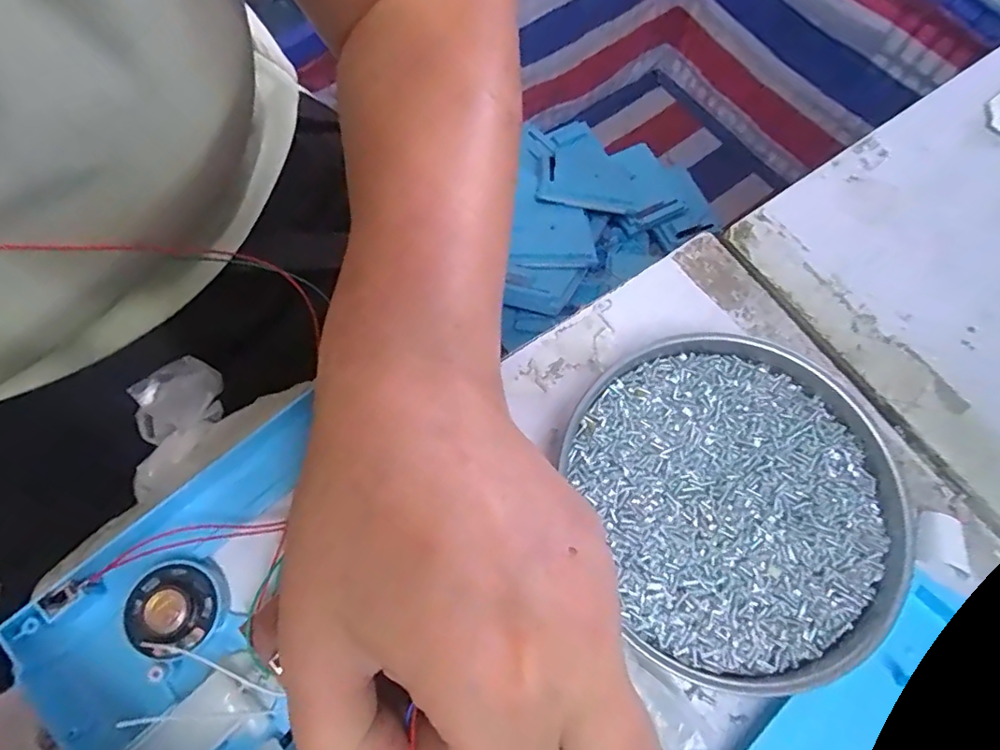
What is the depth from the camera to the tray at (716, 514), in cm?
23.7
